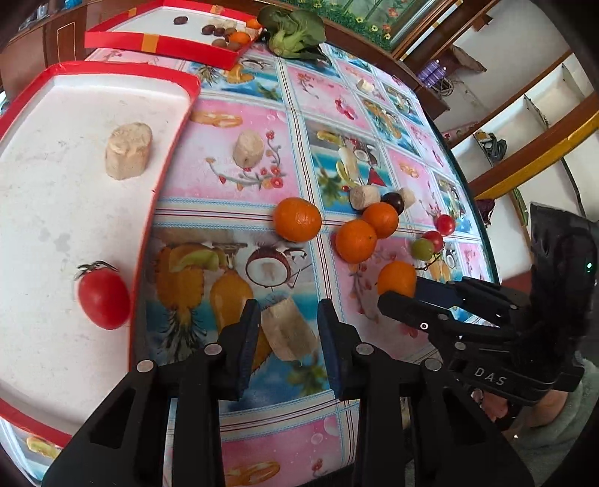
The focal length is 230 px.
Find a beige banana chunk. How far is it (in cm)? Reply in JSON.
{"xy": [288, 330], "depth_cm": 14.2}
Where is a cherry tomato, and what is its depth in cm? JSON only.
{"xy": [103, 298], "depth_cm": 8.7}
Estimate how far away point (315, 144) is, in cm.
23.7
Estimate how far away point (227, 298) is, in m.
0.14
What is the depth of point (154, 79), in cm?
15.5
